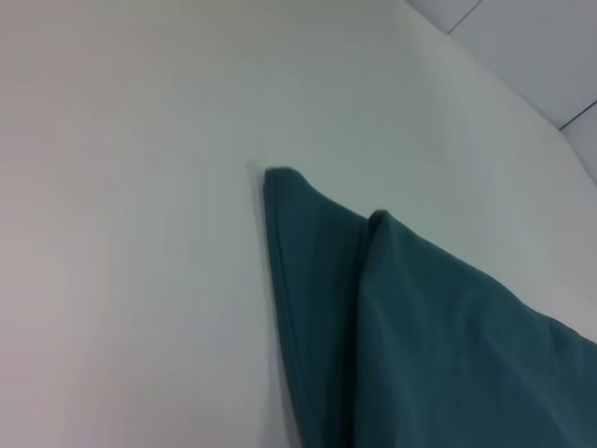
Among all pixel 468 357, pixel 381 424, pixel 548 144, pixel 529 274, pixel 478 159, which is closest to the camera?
pixel 381 424

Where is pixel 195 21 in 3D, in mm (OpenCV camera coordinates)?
(-71, -151, 417)

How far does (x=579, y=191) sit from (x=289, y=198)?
2.633 feet

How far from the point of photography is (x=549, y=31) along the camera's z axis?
3.418ft

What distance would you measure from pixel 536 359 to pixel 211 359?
309 mm

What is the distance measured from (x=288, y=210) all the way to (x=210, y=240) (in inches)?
2.81

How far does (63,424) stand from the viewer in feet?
0.61

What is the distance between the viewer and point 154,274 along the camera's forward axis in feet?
0.81

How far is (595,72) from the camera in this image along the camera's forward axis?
112.1cm

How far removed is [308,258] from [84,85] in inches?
5.94

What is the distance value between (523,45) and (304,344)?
0.96 metres

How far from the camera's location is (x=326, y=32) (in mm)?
600

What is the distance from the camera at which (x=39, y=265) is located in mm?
215

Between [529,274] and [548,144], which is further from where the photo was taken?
[548,144]

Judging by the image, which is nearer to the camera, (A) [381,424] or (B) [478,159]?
(A) [381,424]

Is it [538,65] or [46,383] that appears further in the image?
[538,65]

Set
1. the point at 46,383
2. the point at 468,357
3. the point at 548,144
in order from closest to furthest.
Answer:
the point at 46,383
the point at 468,357
the point at 548,144

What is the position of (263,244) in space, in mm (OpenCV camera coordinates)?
(-16, 9, 312)

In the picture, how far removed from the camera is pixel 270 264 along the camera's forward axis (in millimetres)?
306

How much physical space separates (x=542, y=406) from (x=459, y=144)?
356 millimetres

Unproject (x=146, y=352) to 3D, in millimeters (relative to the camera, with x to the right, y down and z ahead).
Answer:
(-57, 49, 223)

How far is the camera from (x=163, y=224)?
0.888 feet

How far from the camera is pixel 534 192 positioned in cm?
77.1
